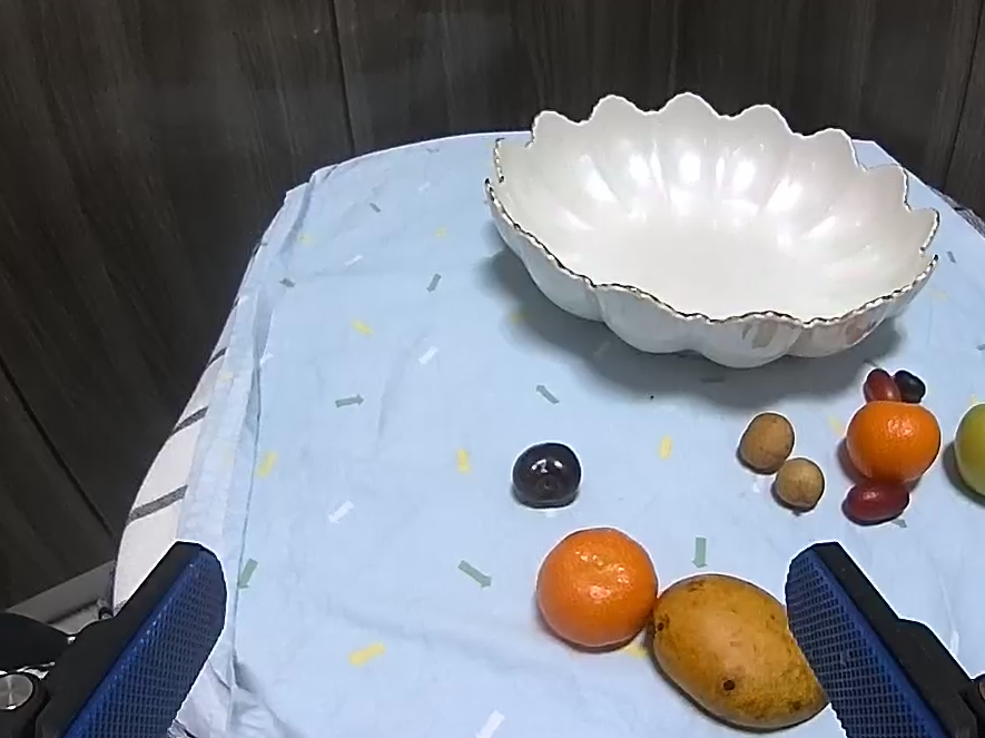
To grasp the tangerine, the gripper must open about 4 cm.
Comparing the pale blue cloth and the dark plum, the smaller distance from the camera belongs to the pale blue cloth.
The direct distance between the mango near x=737, y=666 and the pale blue cloth near x=403, y=710 works out to 12 cm.
